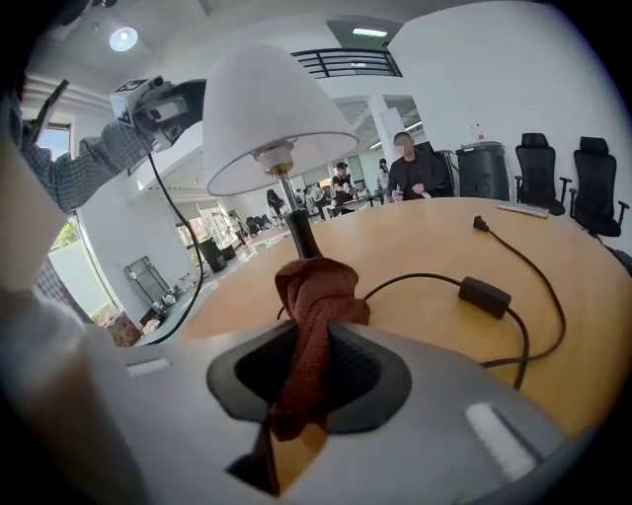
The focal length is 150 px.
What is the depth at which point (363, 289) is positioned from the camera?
0.206m

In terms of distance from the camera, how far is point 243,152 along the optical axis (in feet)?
0.340

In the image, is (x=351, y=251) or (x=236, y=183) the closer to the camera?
(x=236, y=183)

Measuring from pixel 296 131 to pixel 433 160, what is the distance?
1.887 m

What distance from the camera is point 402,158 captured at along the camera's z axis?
131.5cm

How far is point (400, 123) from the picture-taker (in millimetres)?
1544

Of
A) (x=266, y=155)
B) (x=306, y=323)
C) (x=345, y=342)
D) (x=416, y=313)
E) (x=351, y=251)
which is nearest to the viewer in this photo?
(x=345, y=342)

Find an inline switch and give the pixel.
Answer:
[484,292]

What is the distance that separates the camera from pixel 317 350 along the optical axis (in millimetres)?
88

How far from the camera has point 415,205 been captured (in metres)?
0.513

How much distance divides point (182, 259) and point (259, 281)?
13.419ft

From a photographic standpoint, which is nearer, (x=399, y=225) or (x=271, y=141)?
(x=271, y=141)

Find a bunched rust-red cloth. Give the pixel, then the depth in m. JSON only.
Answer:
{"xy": [313, 296], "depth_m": 0.110}

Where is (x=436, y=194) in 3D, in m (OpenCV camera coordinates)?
(1.327, -0.571, 1.283)

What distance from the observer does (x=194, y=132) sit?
171.9 centimetres

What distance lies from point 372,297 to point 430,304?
7.1 cm

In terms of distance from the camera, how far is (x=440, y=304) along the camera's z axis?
0.127 meters

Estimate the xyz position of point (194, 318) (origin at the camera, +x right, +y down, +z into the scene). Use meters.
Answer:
(-0.275, 0.163, 0.269)

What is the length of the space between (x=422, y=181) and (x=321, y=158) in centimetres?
165.8
